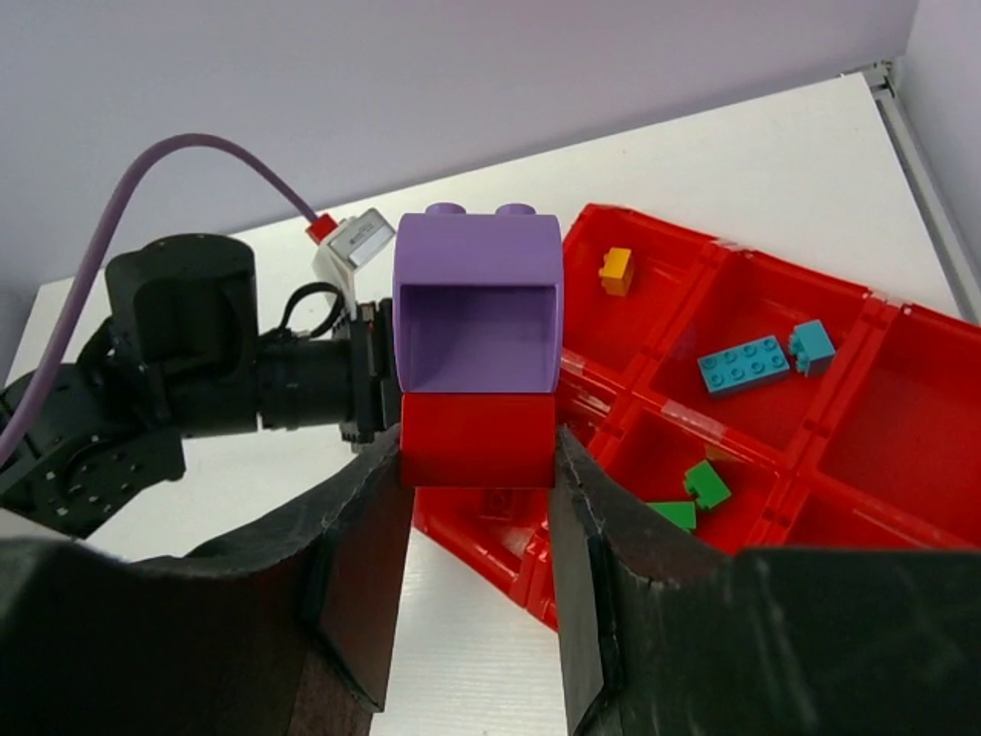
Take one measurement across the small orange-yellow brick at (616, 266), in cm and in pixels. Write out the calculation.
Physical size: about 4.1 cm
Edges: (611, 293), (621, 248)
Size in the image = sqrt((621 - 611)^2 + (293 - 248)^2) = 46 px
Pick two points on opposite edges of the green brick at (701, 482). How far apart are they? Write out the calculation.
Physical size: about 3.1 cm
Edges: (691, 468), (718, 503)
Size in the image = sqrt((718 - 691)^2 + (503 - 468)^2) = 44 px
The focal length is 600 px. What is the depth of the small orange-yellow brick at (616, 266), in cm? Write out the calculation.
Depth = focal length * physical size / size in the image = 600 * 4.1 / 46 = 53.5 cm
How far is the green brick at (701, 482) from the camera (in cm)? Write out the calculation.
Depth = focal length * physical size / size in the image = 600 * 3.1 / 44 = 42.3 cm
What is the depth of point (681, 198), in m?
0.584
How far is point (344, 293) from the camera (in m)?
0.382
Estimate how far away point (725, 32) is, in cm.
54.7
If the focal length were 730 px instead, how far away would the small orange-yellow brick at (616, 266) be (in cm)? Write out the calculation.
Depth = focal length * physical size / size in the image = 730 * 4.1 / 46 = 65.1 cm
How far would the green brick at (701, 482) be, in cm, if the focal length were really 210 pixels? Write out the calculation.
Depth = focal length * physical size / size in the image = 210 * 3.1 / 44 = 14.8 cm
